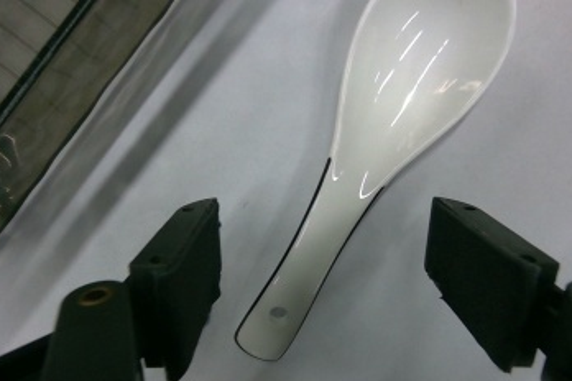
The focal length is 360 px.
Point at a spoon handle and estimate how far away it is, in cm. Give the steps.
Position in the image: (268, 330)
Edge pixels: (256, 357), (351, 182)
Apparent span = sqrt((351 - 256)^2 + (357 - 182)^2) = 199 px
Real span ≈ 6.7 cm
Depth = focal length * real span / apparent span = 360 * 6.7 / 199 = 12.1 cm
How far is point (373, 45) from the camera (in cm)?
10.7
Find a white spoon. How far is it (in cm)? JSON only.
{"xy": [429, 45], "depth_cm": 9.2}
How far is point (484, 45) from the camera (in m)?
0.087
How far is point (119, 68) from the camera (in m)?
0.111
